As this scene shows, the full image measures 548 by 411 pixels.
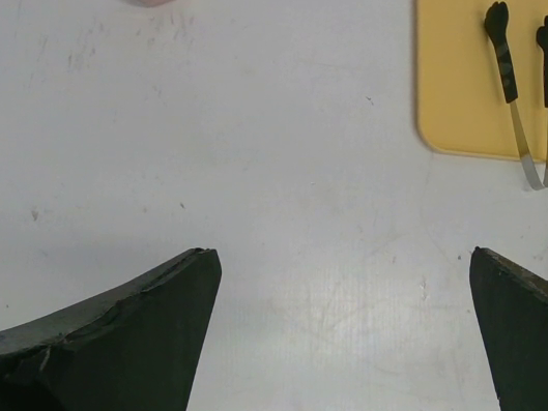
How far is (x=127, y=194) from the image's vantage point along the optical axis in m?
0.478

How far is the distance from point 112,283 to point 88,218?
0.067m

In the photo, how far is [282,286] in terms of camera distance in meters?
0.470

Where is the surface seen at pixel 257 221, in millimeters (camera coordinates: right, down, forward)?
(-15, 16, 480)

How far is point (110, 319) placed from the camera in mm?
93

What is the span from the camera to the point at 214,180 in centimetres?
48.6

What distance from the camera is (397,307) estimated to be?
47.2 centimetres

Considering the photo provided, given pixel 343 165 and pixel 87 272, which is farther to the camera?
pixel 343 165

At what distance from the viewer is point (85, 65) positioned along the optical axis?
0.498m

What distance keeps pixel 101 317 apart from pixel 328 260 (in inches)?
15.59

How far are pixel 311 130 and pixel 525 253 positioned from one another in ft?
0.950

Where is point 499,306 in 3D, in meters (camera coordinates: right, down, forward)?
(0.060, 0.027, 0.113)

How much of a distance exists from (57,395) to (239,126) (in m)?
0.436

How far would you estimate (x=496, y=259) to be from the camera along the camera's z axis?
120mm

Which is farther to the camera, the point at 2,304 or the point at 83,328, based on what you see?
the point at 2,304

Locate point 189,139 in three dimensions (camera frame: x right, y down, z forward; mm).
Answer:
(-87, -70, 492)

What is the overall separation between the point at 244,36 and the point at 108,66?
147 millimetres

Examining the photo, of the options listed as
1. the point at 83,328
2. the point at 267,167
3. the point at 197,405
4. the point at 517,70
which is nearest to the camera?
the point at 83,328

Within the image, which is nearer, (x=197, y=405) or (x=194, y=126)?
(x=197, y=405)

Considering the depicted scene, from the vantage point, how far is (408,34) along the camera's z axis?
0.530m

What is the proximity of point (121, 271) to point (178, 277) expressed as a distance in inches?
14.37

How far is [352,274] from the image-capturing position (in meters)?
0.476

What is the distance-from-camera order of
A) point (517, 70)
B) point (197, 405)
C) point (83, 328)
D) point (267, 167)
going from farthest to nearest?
1. point (517, 70)
2. point (267, 167)
3. point (197, 405)
4. point (83, 328)
